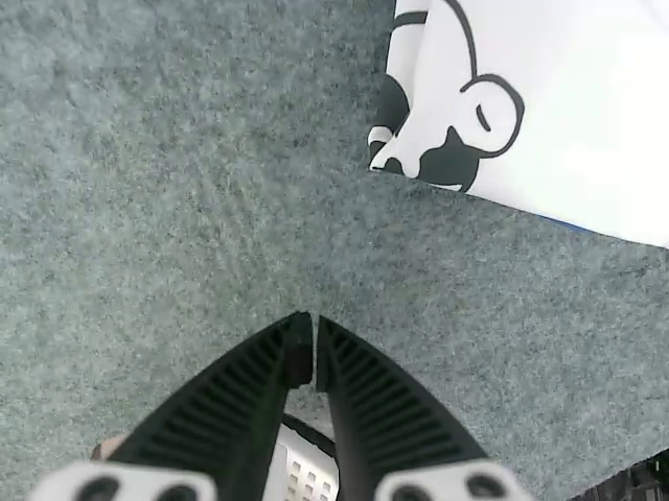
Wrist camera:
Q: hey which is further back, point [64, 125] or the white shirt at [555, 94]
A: point [64, 125]
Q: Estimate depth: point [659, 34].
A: 15.6 cm
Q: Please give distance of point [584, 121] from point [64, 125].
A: 21.2 cm
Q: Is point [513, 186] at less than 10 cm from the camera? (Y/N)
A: N
